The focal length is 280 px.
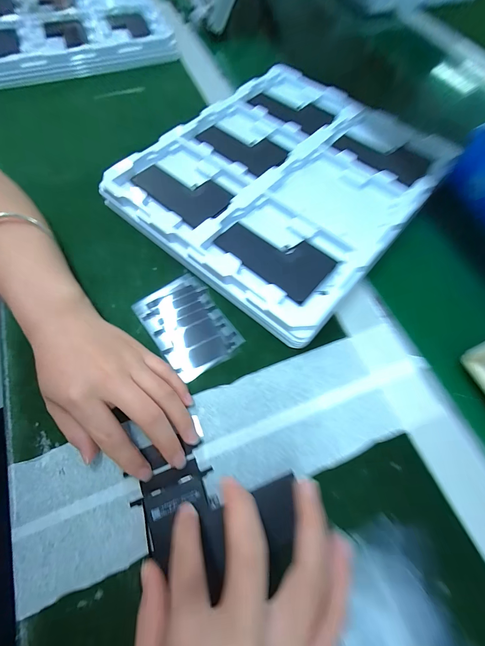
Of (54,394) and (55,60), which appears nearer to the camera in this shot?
(54,394)

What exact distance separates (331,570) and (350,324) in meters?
0.184

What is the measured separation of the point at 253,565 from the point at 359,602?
11.0 centimetres

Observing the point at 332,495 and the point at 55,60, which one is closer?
the point at 332,495

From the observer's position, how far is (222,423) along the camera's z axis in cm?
22.7

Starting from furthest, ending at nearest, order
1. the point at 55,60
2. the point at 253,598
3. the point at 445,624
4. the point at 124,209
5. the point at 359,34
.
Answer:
the point at 359,34
the point at 55,60
the point at 124,209
the point at 445,624
the point at 253,598

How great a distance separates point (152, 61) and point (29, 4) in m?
0.234

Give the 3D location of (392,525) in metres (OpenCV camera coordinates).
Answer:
(0.108, 0.146, 0.198)

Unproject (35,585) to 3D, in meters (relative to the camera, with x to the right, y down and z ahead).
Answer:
(-0.136, 0.172, 0.180)

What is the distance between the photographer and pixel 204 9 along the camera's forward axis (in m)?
0.504

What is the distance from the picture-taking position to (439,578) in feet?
0.611

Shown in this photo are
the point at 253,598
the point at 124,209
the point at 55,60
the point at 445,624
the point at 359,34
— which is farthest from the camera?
the point at 359,34

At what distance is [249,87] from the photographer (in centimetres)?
39.1

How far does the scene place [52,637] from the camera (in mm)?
171

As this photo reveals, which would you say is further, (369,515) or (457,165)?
(457,165)

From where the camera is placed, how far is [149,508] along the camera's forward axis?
7.77 inches

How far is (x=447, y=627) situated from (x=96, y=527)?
0.793 ft

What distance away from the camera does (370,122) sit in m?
0.361

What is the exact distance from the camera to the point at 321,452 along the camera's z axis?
218mm

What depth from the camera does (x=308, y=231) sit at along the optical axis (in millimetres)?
279

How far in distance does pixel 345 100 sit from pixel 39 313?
435mm

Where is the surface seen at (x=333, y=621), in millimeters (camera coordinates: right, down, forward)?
(44, 145, 134)

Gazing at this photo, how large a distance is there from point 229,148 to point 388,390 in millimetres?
342
